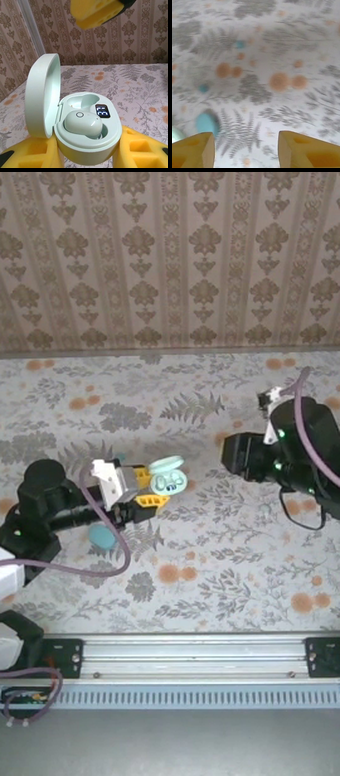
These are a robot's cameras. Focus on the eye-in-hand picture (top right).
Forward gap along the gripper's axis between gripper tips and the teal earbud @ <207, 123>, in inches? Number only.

10.7

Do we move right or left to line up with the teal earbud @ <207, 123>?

left

